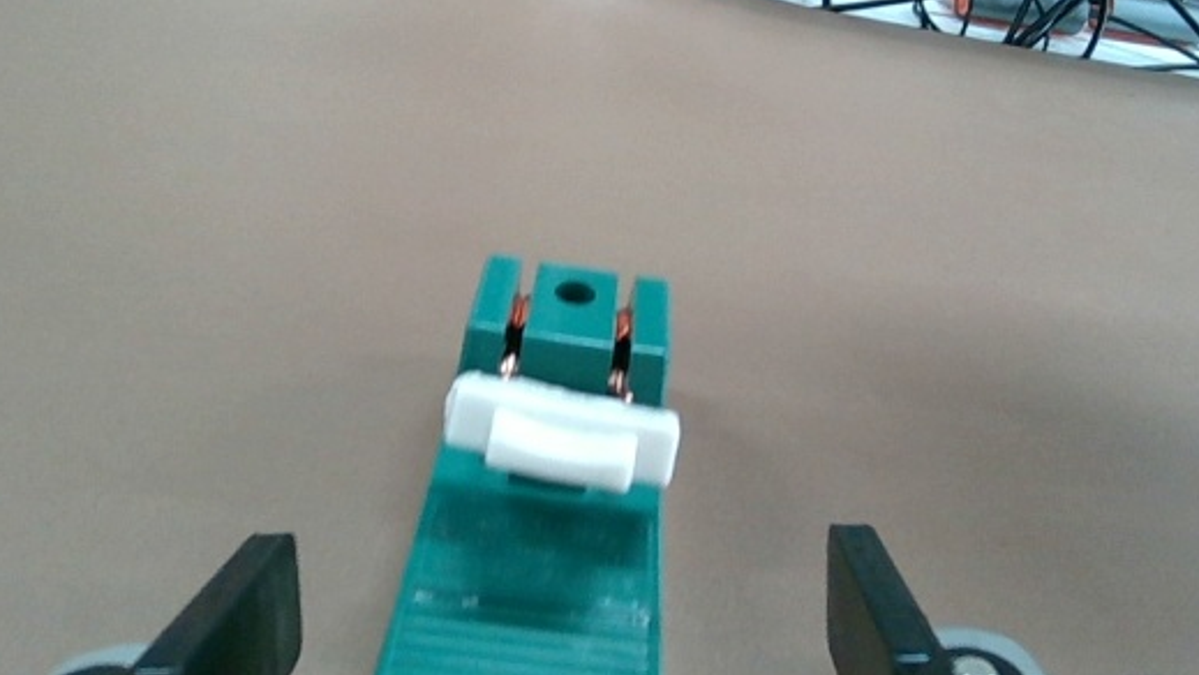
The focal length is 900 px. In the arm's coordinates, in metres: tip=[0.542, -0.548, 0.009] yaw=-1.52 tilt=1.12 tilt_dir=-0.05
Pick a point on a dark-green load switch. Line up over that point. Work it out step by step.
Dark-green load switch: pixel (520, 648)
Going straight down, the gripper lands at: (567, 547)
Offset right in the image ≈ -0.007 m
Offset up in the image ≈ -0.029 m
Image right, in the arm's axes = (cos(yaw), sin(yaw)) = (cos(-1.52), sin(-1.52)) = (0.051, -0.999)
Image up, in the arm's axes = (-sin(yaw), cos(yaw)) = (0.999, 0.051)
Move = offset right × image right + offset up × image up = -0.007 × (0.051, -0.999) + (-0.029) × (0.999, 0.051) = (-0.029, 0.006) m
Target = tip + move = (0.542, -0.548) + (-0.029, 0.006) = (0.513, -0.542) m
Length of the move = √((-0.029)² + 0.006²) = 0.030 m
Already lined up (within 0.02 m)? 0.030 ≥ 0.02, so no
